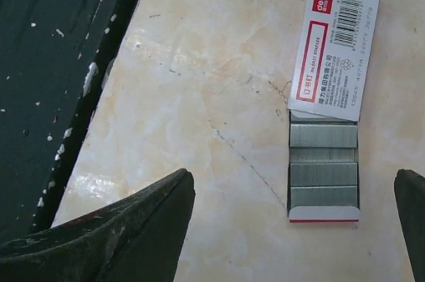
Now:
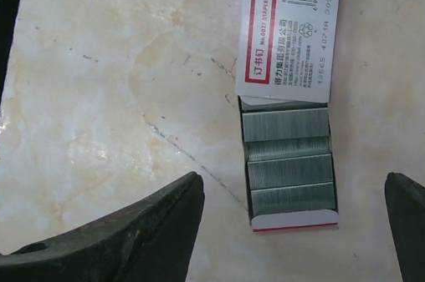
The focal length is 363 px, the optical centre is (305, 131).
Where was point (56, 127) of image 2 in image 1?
[139, 123]
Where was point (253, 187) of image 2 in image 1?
[293, 184]
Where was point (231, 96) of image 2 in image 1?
[280, 111]
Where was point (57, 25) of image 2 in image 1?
[153, 45]
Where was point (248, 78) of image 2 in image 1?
[298, 96]
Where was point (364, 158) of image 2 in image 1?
[381, 170]
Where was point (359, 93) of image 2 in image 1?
[380, 118]
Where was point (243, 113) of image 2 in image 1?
[292, 123]
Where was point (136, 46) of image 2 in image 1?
[212, 66]
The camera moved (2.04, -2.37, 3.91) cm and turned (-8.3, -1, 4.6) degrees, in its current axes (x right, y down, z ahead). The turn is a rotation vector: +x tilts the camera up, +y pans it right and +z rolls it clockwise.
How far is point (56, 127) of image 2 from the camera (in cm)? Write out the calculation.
Match in image 1: (139, 123)
Lens distortion: small
Corrected for the turn = (139, 123) rotated by (8.3, 1, -4.6) degrees = (143, 83)
Disparity in x = 143 − 56 = 87 px
Pixels from centre = 143 − 305 = -162 px
Depth = (focal length × move right − pixels from centre × move ahead) ÷ disparity = (363 × 2.04 − (-162) × 3.91) ÷ 87 = (740.52 − (-633.42)) ÷ 87 = 1373.94 ÷ 87 = 15.8 cm
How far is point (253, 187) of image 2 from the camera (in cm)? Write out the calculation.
Match in image 1: (293, 184)
Lens distortion: small
Corrected for the turn = (293, 184) rotated by (8.3, 1, -4.6) degrees = (302, 132)
Disparity in y = 132 − 187 = -55 px
Pixels from centre = 132 − 131 = 1 px
Depth = (focal length × move down − pixels from centre × move ahead) ÷ disparity = (363 × (-2.37) − 1 × 3.91) ÷ (-55) = (-860.31 − 3.91) ÷ (-55) = -864.22 ÷ (-55) = 15.7 cm
